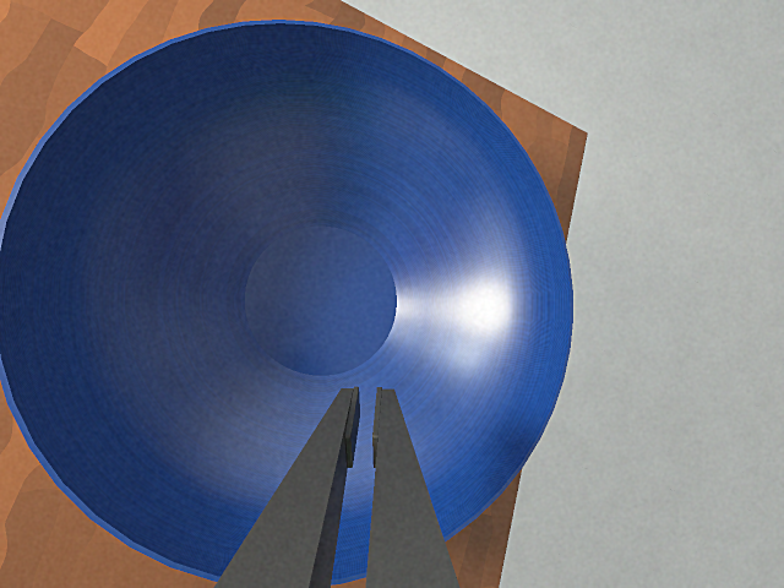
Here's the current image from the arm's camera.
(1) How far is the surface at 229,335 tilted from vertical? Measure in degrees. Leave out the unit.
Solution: 57
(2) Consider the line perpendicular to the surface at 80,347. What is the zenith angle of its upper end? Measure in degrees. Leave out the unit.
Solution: 56
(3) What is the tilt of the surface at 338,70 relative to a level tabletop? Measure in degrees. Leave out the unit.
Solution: 67
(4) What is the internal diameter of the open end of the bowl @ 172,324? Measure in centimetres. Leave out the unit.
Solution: 23
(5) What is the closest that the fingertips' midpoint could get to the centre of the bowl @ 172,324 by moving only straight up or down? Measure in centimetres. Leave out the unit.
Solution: 4
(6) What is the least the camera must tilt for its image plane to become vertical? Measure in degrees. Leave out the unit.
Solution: 72
